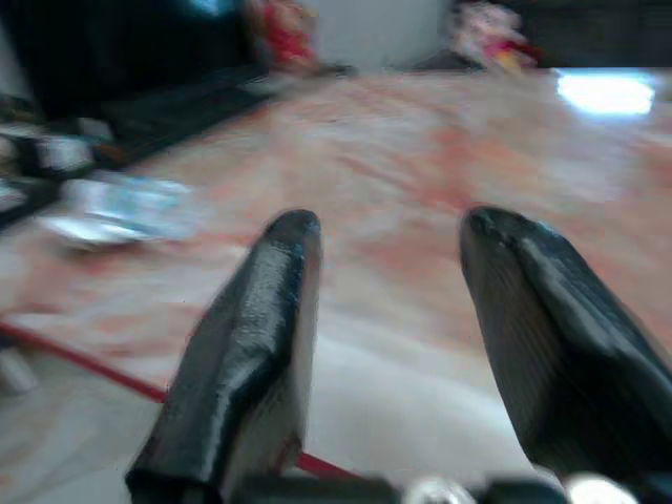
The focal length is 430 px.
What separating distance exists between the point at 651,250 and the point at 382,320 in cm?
20.9

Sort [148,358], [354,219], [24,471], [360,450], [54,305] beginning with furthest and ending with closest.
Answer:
1. [24,471]
2. [354,219]
3. [54,305]
4. [148,358]
5. [360,450]

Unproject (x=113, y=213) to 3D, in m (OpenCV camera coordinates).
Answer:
(-0.195, -0.029, 0.378)

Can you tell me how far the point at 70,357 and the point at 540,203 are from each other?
388 mm

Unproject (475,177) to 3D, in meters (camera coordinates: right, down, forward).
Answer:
(0.146, -0.070, 0.435)

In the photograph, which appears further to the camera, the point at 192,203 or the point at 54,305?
the point at 192,203

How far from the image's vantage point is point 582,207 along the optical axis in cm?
36.7

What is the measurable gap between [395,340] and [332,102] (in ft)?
2.132

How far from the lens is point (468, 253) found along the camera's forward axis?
0.092m

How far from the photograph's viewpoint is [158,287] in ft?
1.063

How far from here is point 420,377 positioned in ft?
0.747

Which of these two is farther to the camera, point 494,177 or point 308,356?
point 494,177

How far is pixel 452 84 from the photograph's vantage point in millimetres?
861

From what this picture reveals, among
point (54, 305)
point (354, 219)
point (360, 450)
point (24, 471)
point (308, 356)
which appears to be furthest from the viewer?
point (24, 471)

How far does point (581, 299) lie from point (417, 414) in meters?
0.167

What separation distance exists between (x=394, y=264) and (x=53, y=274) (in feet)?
0.925

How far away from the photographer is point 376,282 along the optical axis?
0.302 metres

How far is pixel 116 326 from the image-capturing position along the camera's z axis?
29.0cm

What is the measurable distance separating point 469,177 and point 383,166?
0.098 metres

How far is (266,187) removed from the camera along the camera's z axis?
46.5 cm

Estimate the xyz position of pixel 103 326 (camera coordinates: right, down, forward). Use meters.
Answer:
(-0.158, 0.055, 0.292)

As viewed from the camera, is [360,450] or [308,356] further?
[360,450]

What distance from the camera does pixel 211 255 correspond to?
1.165 ft
